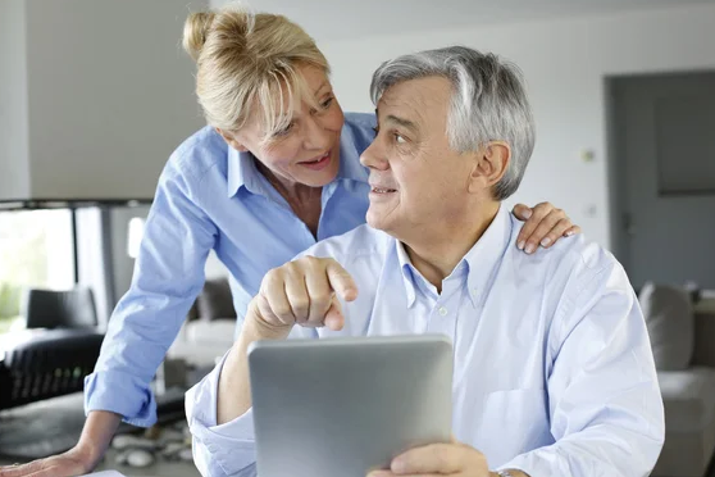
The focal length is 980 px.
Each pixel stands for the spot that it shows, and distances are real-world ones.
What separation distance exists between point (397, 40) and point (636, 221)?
9.31 feet

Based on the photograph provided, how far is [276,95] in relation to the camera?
1.77 metres

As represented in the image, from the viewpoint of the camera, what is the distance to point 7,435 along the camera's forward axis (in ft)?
10.5

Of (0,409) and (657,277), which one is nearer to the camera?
(0,409)

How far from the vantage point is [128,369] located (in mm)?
1913

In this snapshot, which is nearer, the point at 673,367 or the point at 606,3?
the point at 673,367

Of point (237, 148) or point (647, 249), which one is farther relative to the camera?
point (647, 249)

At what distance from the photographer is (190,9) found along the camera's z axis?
3.77m

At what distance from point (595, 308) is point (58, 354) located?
2401mm

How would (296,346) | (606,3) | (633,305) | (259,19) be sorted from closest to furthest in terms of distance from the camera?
(296,346), (633,305), (259,19), (606,3)

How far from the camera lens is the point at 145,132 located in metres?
3.55

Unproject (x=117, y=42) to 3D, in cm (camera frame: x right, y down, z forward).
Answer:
(-83, -67, 339)

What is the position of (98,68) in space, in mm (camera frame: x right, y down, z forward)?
(-877, -574, 3320)

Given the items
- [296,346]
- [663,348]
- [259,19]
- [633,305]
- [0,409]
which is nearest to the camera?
[296,346]

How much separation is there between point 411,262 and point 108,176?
1.92m

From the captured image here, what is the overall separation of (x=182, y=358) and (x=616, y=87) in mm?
6097

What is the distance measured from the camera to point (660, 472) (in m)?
4.53

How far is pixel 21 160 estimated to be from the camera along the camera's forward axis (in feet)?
10.1

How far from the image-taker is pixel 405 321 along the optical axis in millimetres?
1665

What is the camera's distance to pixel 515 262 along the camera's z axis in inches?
65.0

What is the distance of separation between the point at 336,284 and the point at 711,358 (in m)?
4.47

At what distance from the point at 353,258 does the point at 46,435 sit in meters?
2.01

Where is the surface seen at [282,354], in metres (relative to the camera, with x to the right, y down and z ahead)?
(-0.08, 0.12, 1.05)
